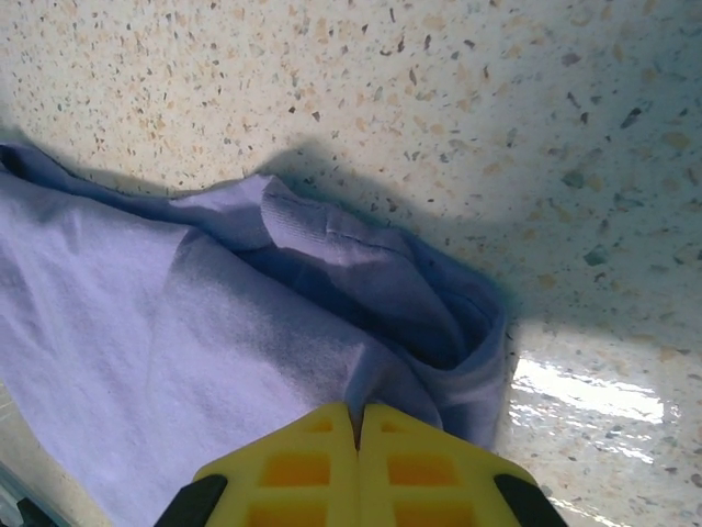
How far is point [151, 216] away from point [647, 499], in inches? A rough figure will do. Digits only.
7

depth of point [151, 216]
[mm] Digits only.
169

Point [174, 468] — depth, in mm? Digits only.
197

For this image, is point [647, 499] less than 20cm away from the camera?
yes

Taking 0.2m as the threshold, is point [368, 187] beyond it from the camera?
no

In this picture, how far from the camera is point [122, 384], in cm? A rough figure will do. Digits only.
21

